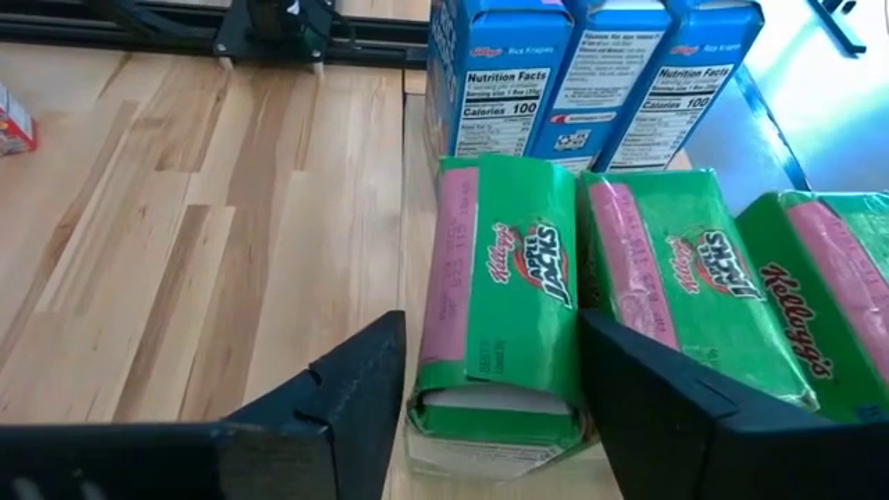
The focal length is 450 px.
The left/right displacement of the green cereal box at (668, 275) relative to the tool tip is 4.2 cm right.
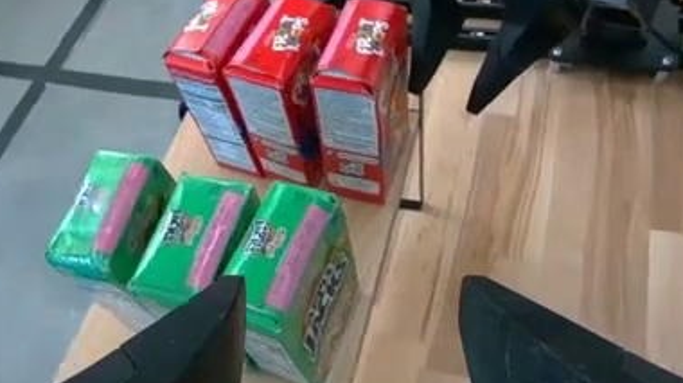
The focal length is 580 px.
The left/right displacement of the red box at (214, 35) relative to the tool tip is 6.9 cm left.
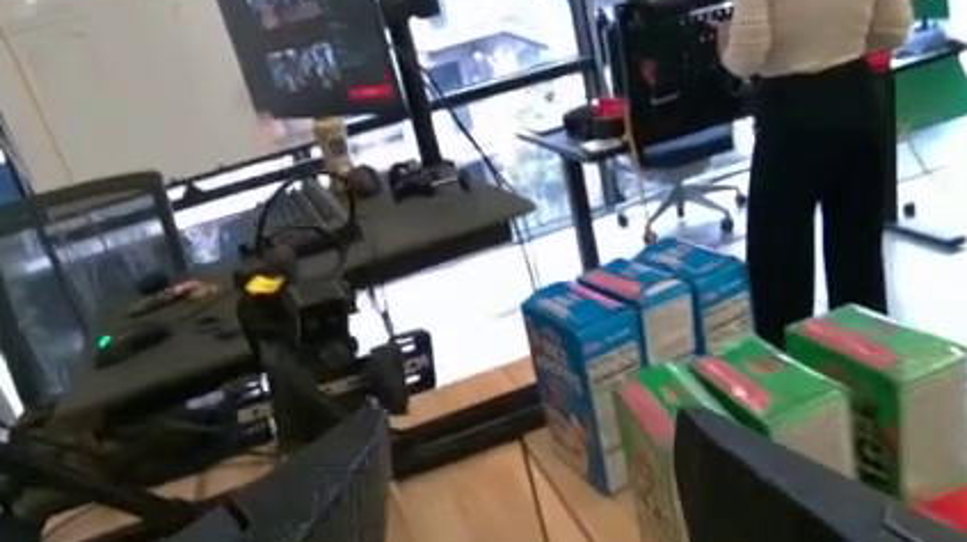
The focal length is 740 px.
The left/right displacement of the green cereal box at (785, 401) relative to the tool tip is 12.7 cm right.
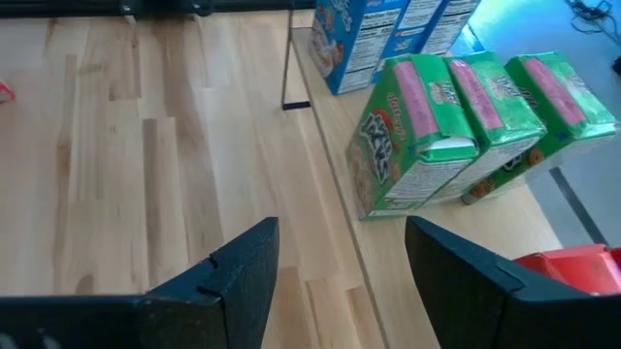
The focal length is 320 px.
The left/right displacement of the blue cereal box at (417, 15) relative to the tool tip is 7.9 cm right.
